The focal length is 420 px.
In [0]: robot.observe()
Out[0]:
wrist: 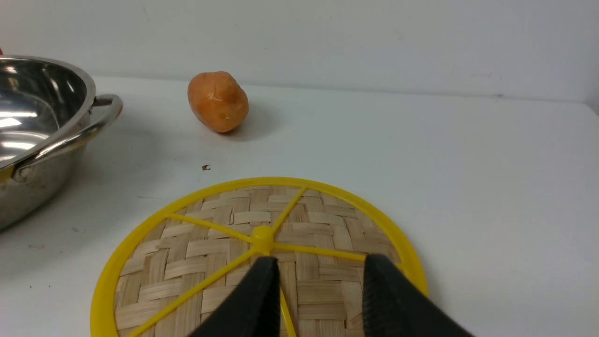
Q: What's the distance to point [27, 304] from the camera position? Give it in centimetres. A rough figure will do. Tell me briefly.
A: 29cm or so.
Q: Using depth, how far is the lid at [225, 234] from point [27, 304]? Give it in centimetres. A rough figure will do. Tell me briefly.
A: Just about 14cm.
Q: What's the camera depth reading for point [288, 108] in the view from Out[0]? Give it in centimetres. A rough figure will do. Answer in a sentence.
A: It's about 54cm away.
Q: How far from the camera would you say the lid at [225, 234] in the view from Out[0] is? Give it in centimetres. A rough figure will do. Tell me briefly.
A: 31cm.
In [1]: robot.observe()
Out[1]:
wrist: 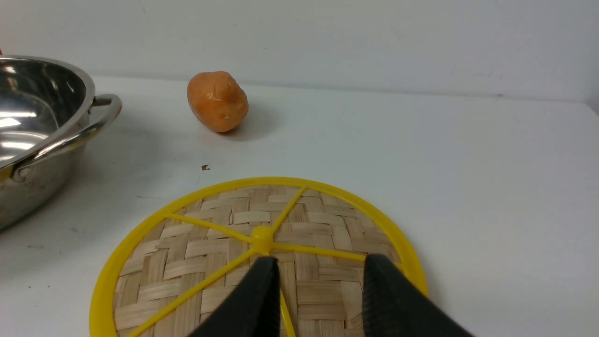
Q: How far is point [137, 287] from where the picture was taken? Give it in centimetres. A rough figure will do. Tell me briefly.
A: Close to 28cm.
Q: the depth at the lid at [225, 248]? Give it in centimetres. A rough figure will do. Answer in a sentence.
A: I'd say 29cm.
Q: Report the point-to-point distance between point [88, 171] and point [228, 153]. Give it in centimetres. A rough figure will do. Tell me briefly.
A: About 14cm, straight-line.
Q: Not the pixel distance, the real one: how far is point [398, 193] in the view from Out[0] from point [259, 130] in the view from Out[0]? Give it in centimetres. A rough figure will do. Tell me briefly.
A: Approximately 18cm.
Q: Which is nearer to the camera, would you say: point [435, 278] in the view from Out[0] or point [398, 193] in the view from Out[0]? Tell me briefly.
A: point [435, 278] in the view from Out[0]
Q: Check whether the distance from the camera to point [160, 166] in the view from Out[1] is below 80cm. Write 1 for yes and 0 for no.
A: 1
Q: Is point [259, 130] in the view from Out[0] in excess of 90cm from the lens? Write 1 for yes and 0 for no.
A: 0
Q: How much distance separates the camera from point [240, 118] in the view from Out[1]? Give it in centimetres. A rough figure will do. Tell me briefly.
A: 47cm, roughly.
